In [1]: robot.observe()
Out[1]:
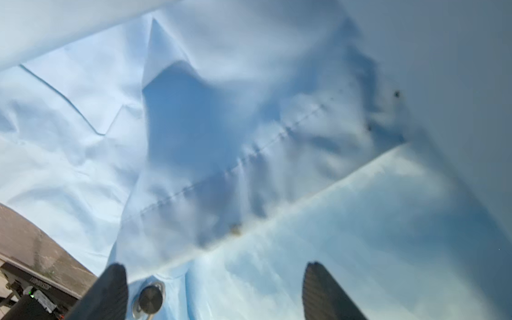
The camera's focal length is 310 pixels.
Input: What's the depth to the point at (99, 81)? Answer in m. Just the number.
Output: 0.142
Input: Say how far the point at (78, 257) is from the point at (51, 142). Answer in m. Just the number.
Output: 0.129
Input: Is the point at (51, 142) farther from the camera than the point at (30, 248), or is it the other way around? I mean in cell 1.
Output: point at (30, 248)
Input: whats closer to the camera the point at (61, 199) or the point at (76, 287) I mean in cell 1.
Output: point at (61, 199)
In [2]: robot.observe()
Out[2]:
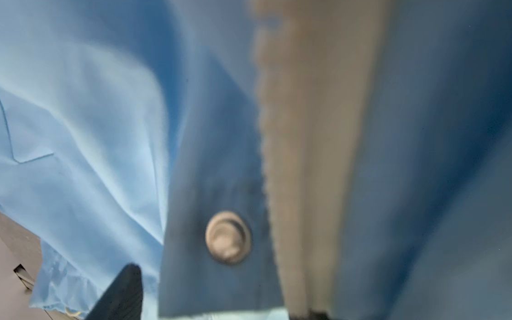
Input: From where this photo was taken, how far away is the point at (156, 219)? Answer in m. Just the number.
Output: 0.137
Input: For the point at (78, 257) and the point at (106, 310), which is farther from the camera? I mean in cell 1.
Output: point at (78, 257)
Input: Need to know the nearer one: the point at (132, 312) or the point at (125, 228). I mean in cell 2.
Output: point at (132, 312)
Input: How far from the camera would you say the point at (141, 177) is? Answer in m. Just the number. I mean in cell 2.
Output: 0.124
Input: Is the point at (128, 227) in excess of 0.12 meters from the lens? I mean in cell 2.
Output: yep
